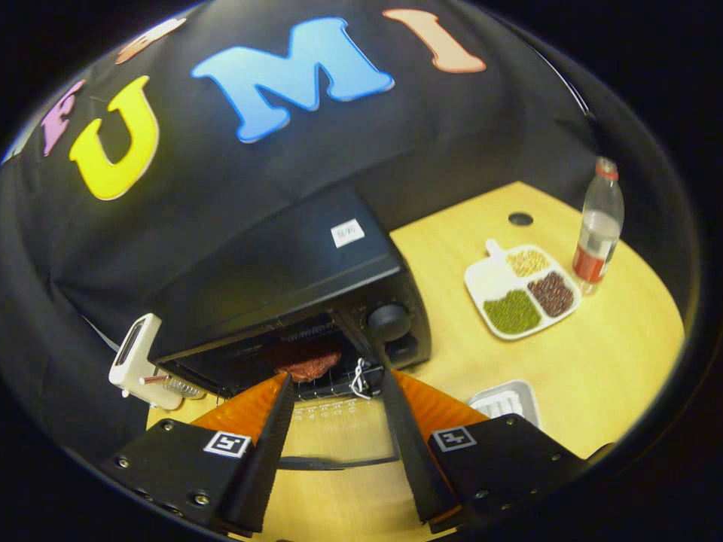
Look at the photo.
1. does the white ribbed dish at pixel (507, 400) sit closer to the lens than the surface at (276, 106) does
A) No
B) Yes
B) Yes
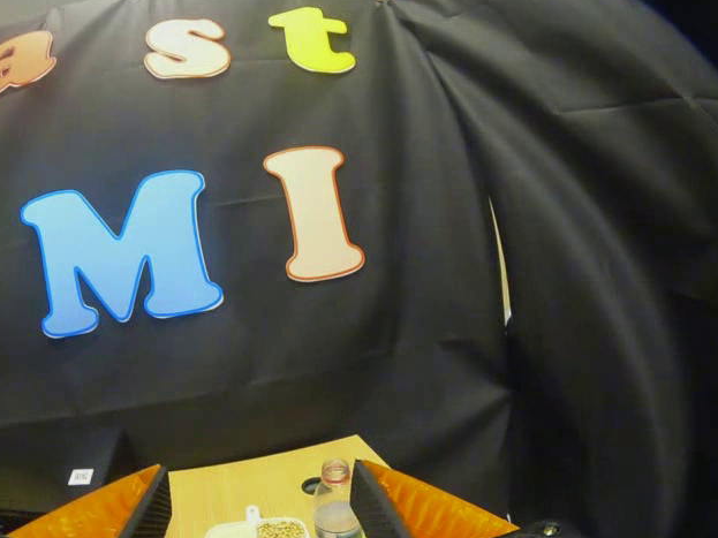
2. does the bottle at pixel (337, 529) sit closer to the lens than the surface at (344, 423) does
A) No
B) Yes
B) Yes
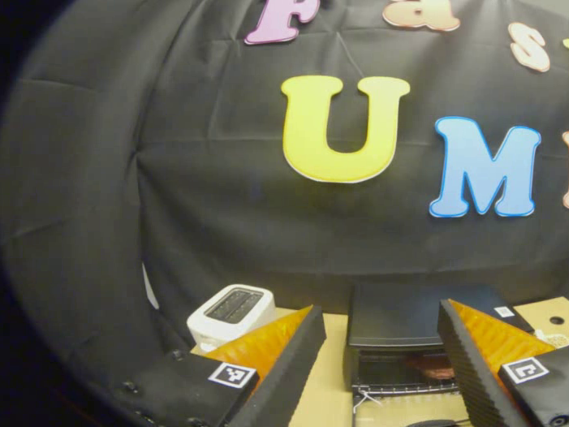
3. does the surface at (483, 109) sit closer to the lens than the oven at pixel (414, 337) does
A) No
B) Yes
A) No
